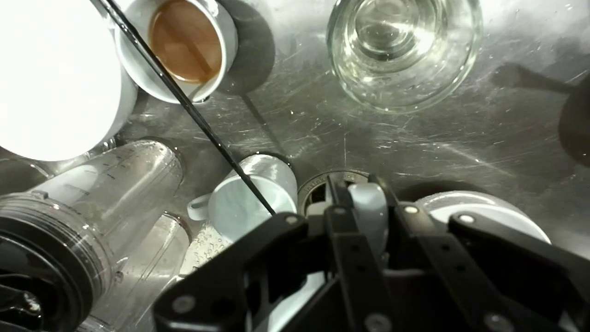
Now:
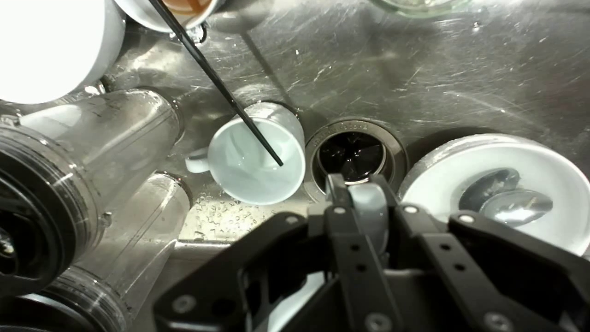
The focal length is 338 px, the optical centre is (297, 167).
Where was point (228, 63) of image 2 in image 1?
[228, 119]
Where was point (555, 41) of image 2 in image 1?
[520, 111]
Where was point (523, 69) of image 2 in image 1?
[493, 134]
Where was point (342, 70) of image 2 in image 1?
[331, 128]
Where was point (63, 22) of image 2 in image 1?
[83, 93]
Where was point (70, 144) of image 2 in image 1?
[87, 208]
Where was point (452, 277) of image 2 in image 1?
on the gripper
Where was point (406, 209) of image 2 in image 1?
on the gripper
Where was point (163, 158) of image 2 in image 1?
[167, 202]
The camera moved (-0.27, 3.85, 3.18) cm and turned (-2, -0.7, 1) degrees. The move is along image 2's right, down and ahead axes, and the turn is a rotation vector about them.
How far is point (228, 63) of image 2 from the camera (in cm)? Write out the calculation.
Same point in image 1: (228, 119)
Lens distortion: small
Without the rotation = (228, 119) rotated by (2, 0.7, -1) degrees = (231, 108)
Disparity in y = 108 - 63 = 45 px
Pixels from centre = 108 - 167 = -59 px
Depth = (focal length * move down - pixels from centre * move ahead) / disparity = (338 * 3.85 - (-59) * 3.18) / 45 = (1301.3 - (-187.62)) / 45 = 1488.92 / 45 = 33.1 cm
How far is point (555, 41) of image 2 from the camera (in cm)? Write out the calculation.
Same point in image 1: (520, 111)
Lens distortion: small
Without the rotation = (520, 111) rotated by (2, 0.7, -1) degrees = (526, 94)
Disparity in y = 94 - 41 = 53 px
Pixels from centre = 94 - 167 = -73 px
Depth = (focal length * move down - pixels from centre * move ahead) / disparity = (338 * 3.85 - (-73) * 3.18) / 53 = (1301.3 - (-232.14)) / 53 = 1533.44 / 53 = 28.9 cm
